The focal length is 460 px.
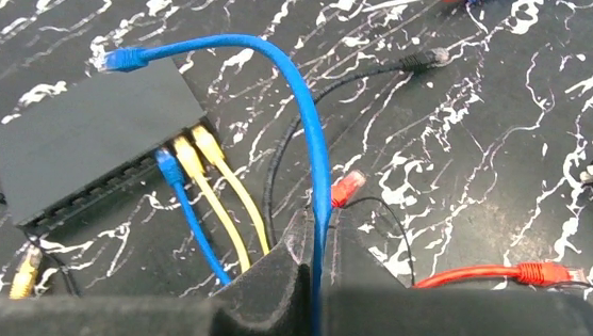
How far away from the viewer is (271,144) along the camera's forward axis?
373mm

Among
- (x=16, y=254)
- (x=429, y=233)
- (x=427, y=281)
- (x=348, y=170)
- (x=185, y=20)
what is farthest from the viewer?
(x=185, y=20)

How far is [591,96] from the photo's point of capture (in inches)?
13.14

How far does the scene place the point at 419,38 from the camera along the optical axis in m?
0.392

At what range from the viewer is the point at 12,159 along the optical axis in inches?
15.16

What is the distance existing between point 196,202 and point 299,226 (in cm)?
25.2

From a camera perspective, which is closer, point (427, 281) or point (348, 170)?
point (427, 281)

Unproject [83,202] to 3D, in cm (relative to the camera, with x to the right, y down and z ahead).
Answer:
(-16.2, 2.6, 37.4)

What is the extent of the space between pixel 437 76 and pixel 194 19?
239 mm

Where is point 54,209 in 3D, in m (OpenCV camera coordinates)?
(-0.181, 0.031, 0.370)

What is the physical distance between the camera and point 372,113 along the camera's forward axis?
367mm

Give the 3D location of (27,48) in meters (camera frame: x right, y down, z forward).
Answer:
(-0.262, -0.117, 0.481)

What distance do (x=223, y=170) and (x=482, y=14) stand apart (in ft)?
0.855

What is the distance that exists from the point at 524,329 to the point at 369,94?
35.5 centimetres

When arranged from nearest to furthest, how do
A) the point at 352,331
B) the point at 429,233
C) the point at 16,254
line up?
1. the point at 352,331
2. the point at 429,233
3. the point at 16,254

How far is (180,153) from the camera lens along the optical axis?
36.7cm

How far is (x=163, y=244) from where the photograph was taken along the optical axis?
1.157ft

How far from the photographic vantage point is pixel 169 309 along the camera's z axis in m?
0.034

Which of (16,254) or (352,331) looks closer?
(352,331)

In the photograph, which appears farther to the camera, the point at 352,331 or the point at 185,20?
the point at 185,20

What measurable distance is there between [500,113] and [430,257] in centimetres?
12.9

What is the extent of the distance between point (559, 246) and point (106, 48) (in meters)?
0.428

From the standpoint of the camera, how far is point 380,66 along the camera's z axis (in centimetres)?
37.8
